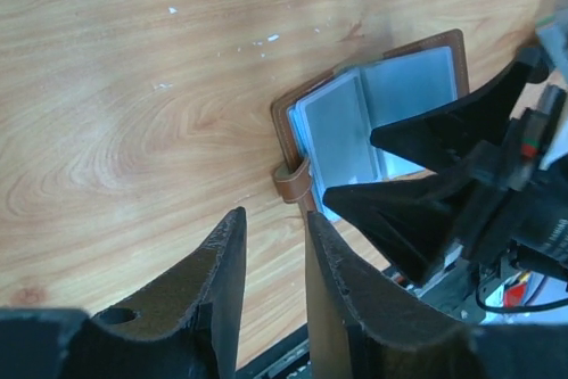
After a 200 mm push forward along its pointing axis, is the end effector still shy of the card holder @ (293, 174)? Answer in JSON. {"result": false}
